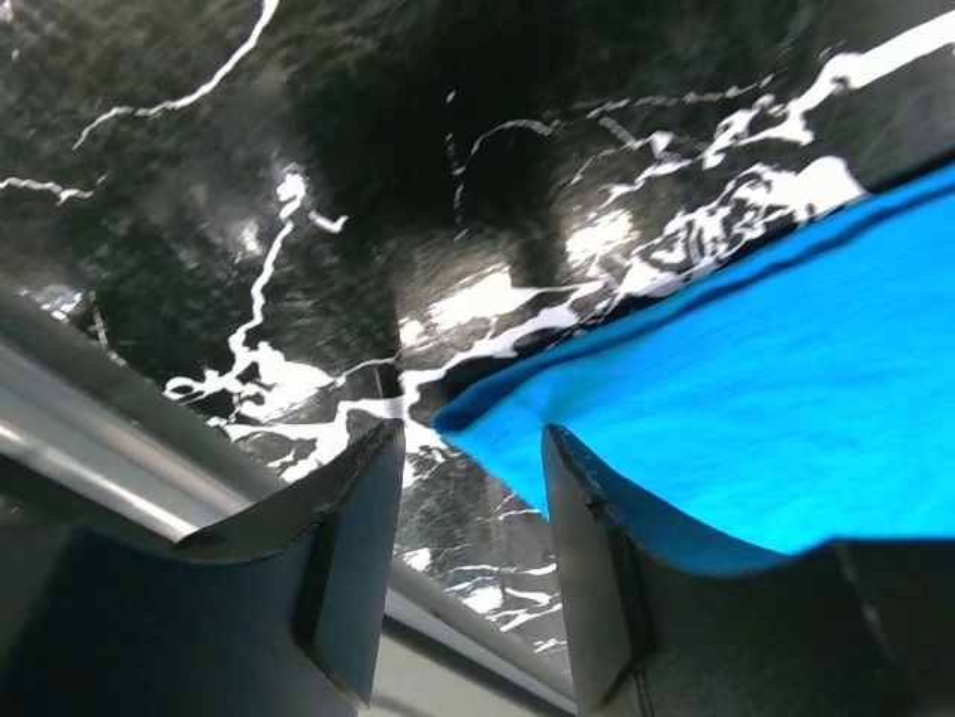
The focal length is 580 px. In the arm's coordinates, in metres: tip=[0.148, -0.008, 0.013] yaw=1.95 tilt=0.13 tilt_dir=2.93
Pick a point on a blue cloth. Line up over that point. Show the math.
Blue cloth: pixel (778, 399)
Spot straight below the gripper: (471, 427)
Offset right in the picture: about 0.081 m
Offset up in the picture: about 0.006 m
Picture right, in the arm's axes = (cos(yaw), sin(yaw)) = (cos(1.95), sin(1.95)) = (-0.370, 0.929)
Picture up, in the arm's axes = (-sin(yaw), cos(yaw)) = (-0.929, -0.370)
Move = offset right * picture right + offset up * picture up = 0.081 * (-0.370, 0.929) + 0.006 * (-0.929, -0.370) = (-0.036, 0.073) m
New position = tip + move = (0.148, -0.008) + (-0.036, 0.073) = (0.112, 0.065) m
Length of the move = sqrt((-0.036)^2 + 0.073^2) = 0.081 m
Lined up before moving (within 0.02 m)? 0.081 >= 0.02, so no
